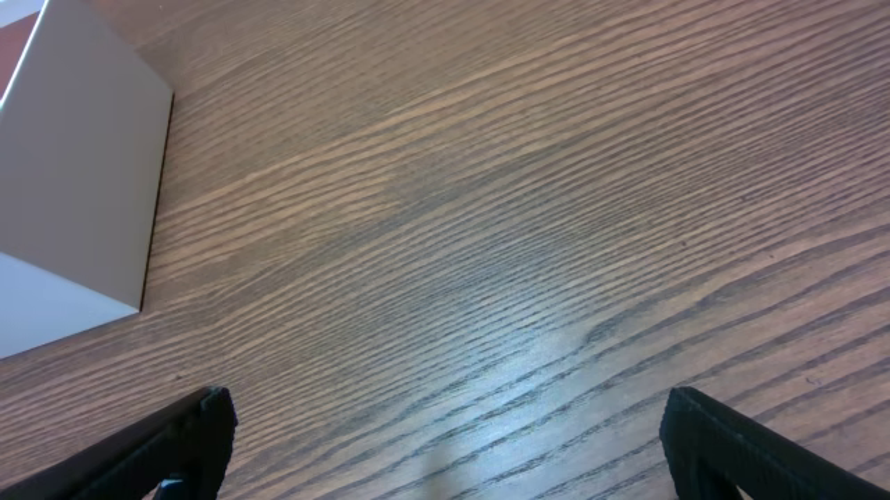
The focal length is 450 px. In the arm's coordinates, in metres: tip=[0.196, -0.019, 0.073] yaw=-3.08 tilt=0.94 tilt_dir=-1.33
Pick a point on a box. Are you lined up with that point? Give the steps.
Box: pixel (85, 104)
Where the gripper would land if it went straight down: (494, 447)
Gap right in the image: about -0.214 m
Gap up in the image: about 0.173 m
Image right, in the arm's axes = (cos(yaw), sin(yaw)) = (cos(-3.08), sin(-3.08)) = (-0.998, -0.062)
Image up, in the arm's axes = (-sin(yaw), cos(yaw)) = (0.062, -0.998)
Move = gap right * image right + gap up * image up = -0.214 * (-0.998, -0.062) + 0.173 * (0.062, -0.998) = (0.224, -0.159) m
New position = tip + move = (0.196, -0.019) + (0.224, -0.159) = (0.420, -0.178) m
Length of the move = sqrt(0.224^2 + (-0.159)^2) = 0.275 m
Lined up (within 0.02 m)? 0.275 >= 0.02, so no
